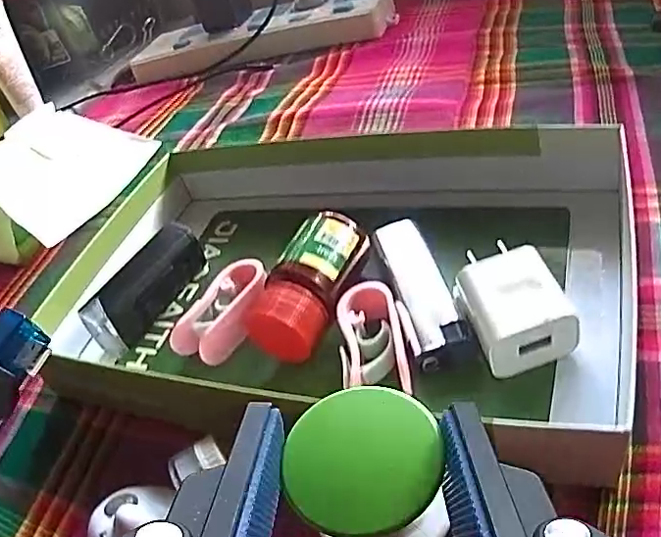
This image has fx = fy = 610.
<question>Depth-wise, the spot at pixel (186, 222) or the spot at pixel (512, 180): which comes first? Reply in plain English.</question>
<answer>The spot at pixel (512, 180) is closer to the camera.</answer>
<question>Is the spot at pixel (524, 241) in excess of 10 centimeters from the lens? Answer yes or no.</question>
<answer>Yes.</answer>
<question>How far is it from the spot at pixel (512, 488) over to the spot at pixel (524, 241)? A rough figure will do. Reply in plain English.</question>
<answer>Around 18 centimeters, point to point.</answer>
